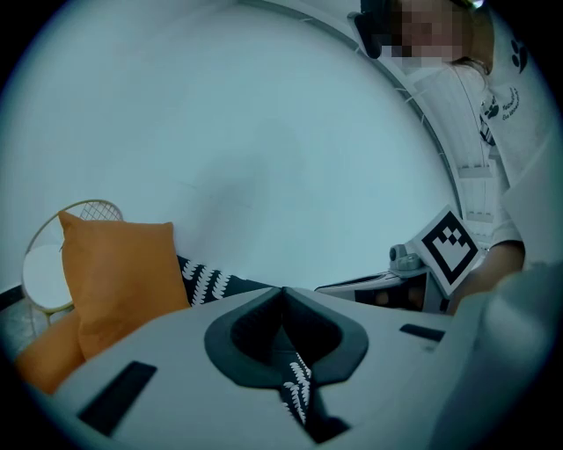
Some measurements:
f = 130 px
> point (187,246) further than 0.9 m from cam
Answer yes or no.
No.
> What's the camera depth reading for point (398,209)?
~0.925 m.
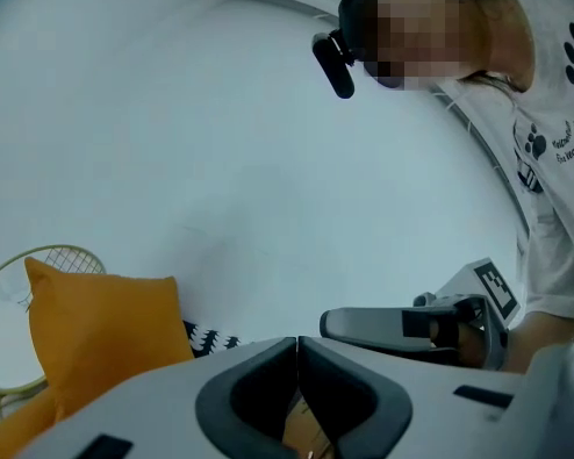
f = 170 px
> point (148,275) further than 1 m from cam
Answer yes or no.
No.
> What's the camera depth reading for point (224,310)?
~0.527 m.
